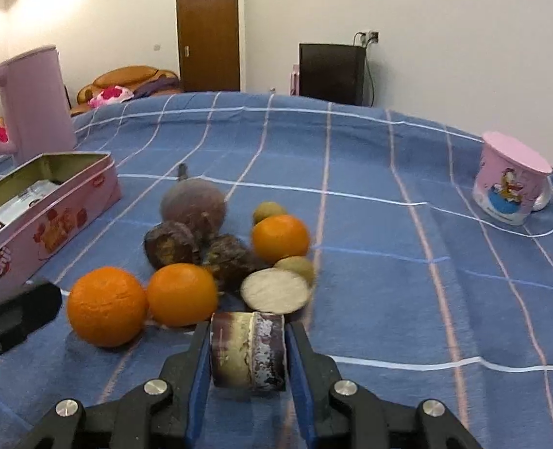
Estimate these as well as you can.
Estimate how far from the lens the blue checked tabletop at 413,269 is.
around 20.0 centimetres
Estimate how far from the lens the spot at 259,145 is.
around 40.2 centimetres
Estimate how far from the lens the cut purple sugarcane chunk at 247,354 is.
around 10.1 centimetres
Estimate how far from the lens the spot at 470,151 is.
around 35.9 centimetres
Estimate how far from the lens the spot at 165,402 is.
around 6.4 centimetres
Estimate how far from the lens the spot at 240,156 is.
around 37.5 centimetres
